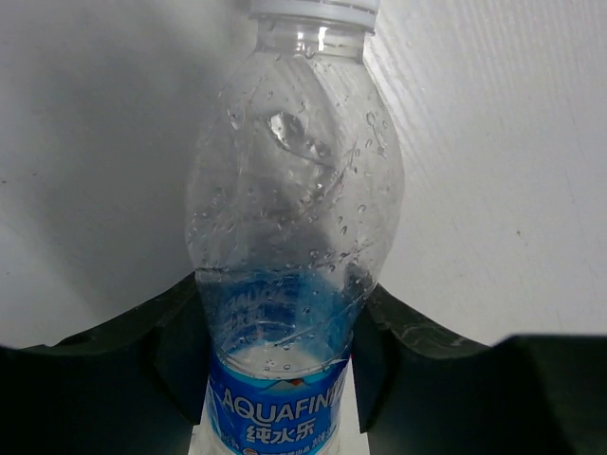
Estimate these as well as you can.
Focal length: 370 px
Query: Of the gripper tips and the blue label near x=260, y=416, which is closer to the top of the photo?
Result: the gripper tips
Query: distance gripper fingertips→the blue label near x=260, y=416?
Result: roughly 0.060m
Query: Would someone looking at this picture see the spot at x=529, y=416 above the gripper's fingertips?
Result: no
